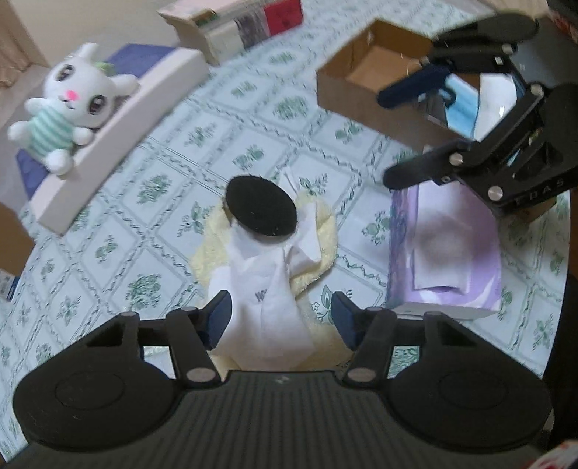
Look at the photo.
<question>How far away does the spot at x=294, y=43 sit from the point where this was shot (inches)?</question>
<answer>Roughly 16.3 in.</answer>
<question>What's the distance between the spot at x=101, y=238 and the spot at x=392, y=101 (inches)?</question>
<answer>It's about 14.1 in.</answer>
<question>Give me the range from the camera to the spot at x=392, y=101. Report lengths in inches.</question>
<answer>I'd say 6.6 in.</answer>
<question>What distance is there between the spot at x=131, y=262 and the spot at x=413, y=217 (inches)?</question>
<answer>Best guess: 11.7 in.</answer>
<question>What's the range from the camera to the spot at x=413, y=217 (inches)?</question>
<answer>The depth is 8.2 in.</answer>
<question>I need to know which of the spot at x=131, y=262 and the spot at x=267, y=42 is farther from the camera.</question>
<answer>The spot at x=267, y=42.</answer>
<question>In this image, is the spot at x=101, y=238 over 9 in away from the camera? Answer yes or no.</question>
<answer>Yes</answer>
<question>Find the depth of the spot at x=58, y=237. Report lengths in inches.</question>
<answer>The spot at x=58, y=237 sits about 12.1 in away.</answer>
